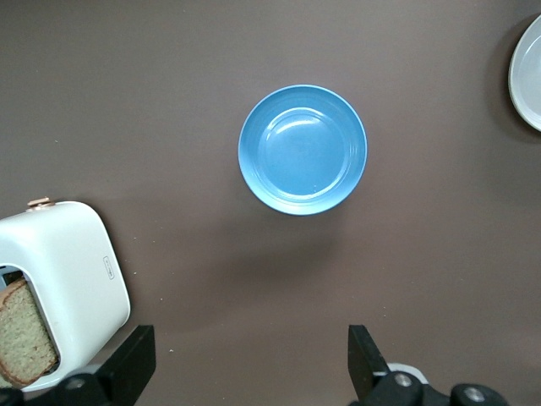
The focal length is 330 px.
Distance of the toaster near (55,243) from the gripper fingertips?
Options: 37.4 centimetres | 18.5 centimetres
37.4 centimetres
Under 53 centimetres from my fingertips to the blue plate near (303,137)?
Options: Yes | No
Yes
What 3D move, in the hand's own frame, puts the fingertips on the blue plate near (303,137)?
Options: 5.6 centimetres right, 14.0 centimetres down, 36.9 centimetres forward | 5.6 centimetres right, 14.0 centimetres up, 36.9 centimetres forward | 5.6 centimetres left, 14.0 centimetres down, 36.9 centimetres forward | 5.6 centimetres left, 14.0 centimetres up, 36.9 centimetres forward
5.6 centimetres right, 14.0 centimetres up, 36.9 centimetres forward
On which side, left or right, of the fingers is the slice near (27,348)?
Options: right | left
left
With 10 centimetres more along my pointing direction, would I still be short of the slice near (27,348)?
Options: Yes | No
Yes
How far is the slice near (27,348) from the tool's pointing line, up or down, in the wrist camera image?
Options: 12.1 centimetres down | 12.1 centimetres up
12.1 centimetres down
